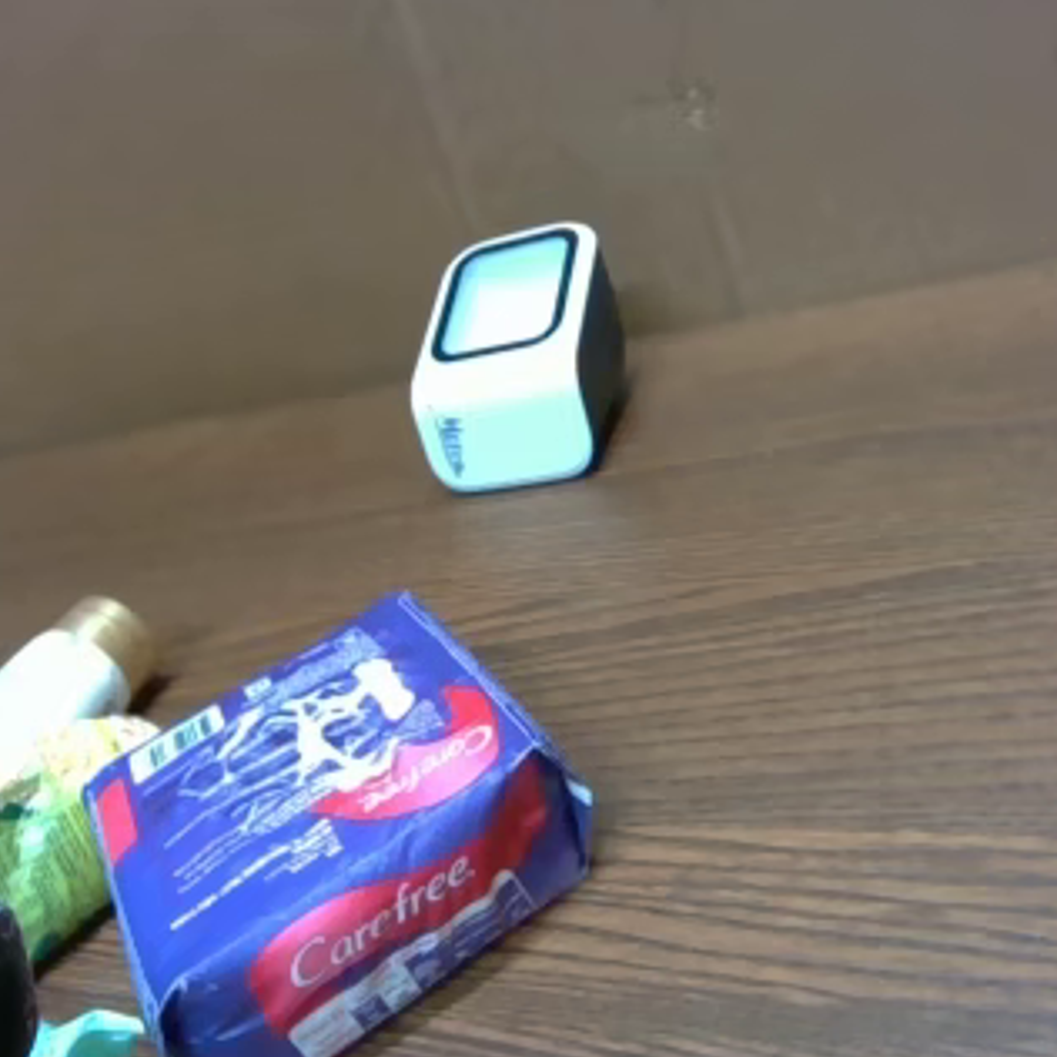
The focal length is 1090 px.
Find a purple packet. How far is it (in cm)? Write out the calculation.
Location: (346, 824)
Endpoints: (134, 971), (516, 705)
Apparent size = √((516 − 134)² + (971 − 705)²) = 465 px
Actual size ≈ 12.3 cm
Distance = focal length × actual size ÷ apparent size = 1090 × 12.3 ÷ 465 = 28.8 cm
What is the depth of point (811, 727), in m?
0.346
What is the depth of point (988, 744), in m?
0.317
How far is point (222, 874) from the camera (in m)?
0.294
